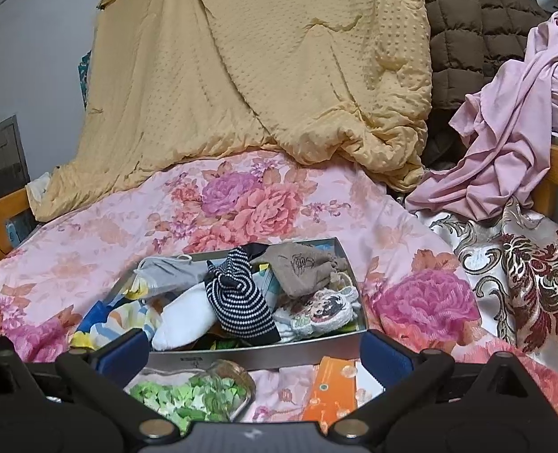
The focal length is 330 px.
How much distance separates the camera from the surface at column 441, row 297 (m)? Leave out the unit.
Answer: 0.348
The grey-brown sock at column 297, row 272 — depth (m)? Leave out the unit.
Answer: 0.359
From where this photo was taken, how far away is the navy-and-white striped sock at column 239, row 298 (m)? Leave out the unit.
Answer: 0.327
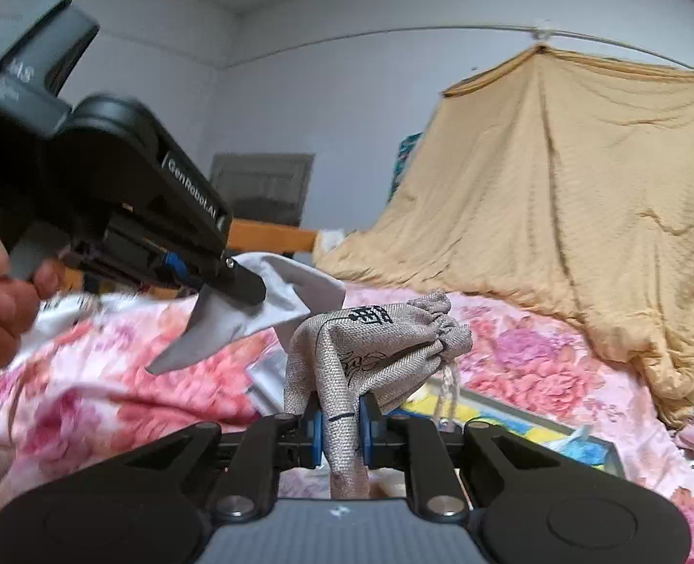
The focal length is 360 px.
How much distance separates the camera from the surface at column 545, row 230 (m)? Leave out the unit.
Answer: 0.867
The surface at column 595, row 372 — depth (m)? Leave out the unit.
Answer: 0.569
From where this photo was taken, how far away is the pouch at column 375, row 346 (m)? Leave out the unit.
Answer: 0.134
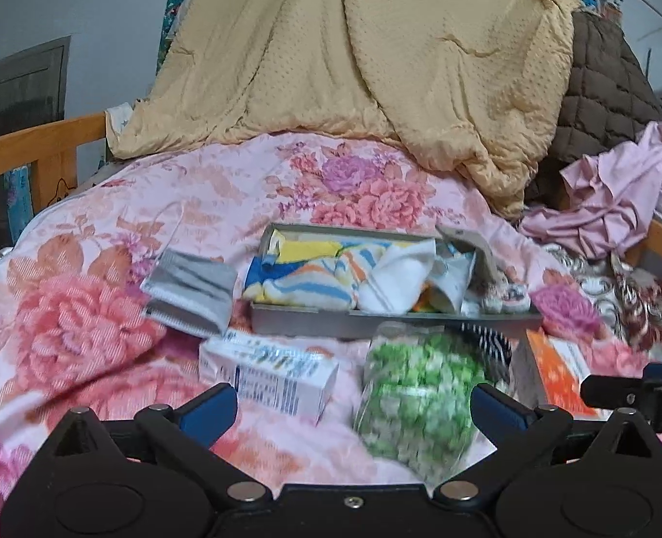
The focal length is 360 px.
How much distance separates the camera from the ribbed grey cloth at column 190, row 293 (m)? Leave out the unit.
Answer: 0.305
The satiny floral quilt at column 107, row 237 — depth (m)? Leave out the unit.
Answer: 0.331
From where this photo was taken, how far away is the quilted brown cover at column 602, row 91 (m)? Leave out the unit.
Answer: 0.635
